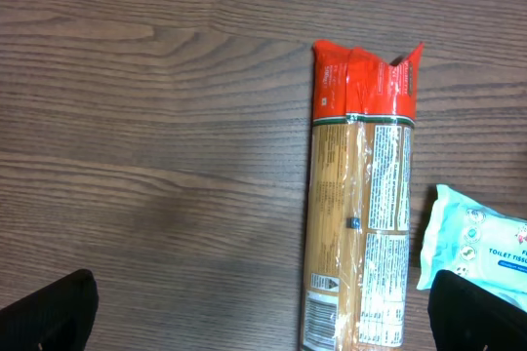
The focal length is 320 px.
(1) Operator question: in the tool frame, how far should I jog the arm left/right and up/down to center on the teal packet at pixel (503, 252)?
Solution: 195 millimetres right, 91 millimetres down
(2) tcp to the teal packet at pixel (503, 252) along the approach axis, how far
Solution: 127 millimetres
